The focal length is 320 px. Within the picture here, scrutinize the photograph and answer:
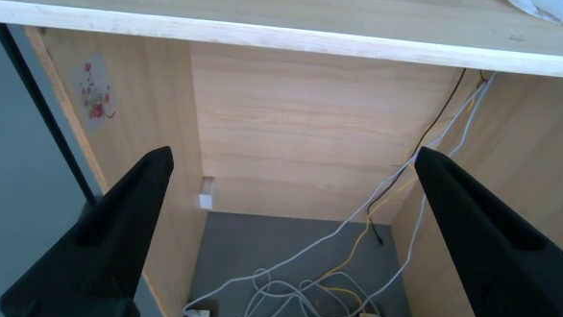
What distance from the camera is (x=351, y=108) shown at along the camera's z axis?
3.099 ft

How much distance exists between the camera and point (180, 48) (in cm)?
74.7

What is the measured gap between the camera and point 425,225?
1068 millimetres

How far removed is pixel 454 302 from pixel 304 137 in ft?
2.028

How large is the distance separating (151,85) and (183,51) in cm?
21.4

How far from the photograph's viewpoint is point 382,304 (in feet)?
3.652

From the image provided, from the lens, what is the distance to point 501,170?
2.553 feet

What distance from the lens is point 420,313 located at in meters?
1.051

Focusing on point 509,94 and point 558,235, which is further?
point 509,94

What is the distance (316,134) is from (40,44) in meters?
0.776

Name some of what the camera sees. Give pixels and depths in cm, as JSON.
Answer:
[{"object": "counter", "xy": [254, 29], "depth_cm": 24.2}]

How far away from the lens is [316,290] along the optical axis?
112.0cm

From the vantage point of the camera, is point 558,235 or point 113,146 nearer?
point 113,146

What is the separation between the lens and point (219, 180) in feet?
3.794

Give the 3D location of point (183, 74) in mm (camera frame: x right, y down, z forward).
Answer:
(-235, -197, 789)

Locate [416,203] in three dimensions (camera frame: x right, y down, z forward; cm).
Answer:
(46.3, 15.8, 113.1)

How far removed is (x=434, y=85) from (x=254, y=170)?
0.599 meters

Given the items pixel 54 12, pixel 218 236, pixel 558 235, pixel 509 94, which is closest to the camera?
pixel 54 12
